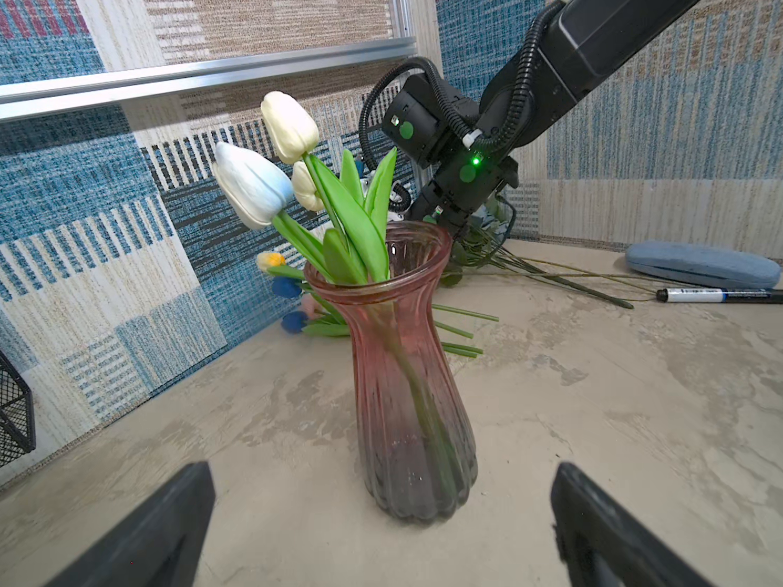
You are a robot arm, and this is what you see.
Along the tool axis, the vase located at (416, 440) sits beyond the tool tip by 121 millimeters.
The off-center distance of the vase located at (416, 440) from the gripper centerline is 30 millimeters to the right.
